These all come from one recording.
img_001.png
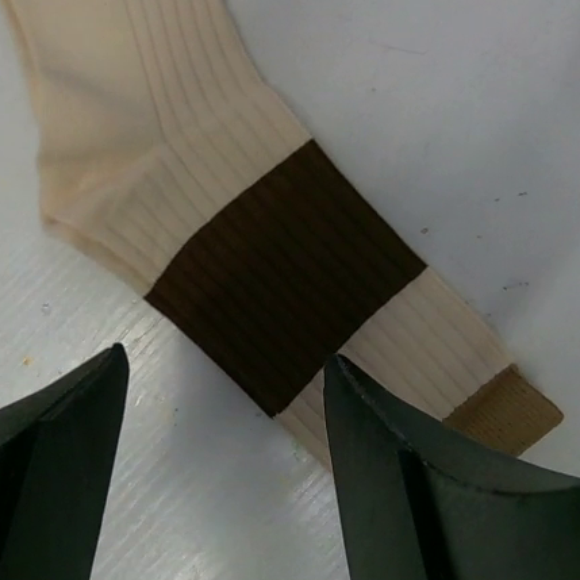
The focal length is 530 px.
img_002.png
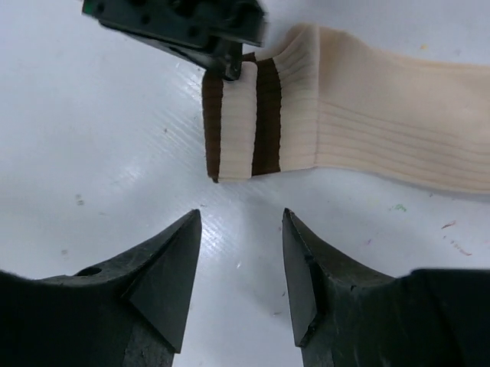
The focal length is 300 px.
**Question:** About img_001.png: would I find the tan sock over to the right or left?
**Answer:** left

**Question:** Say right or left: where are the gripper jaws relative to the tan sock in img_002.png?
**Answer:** left

